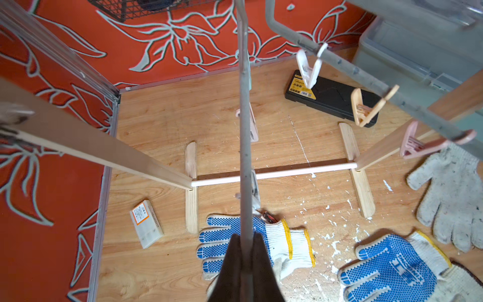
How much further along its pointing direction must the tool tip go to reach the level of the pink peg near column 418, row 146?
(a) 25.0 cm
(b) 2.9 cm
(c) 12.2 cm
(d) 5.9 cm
c
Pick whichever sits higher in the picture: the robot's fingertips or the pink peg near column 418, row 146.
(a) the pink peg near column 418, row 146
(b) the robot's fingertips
a
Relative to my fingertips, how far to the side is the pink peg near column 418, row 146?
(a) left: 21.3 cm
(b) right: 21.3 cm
b
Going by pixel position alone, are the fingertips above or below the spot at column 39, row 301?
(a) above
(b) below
a
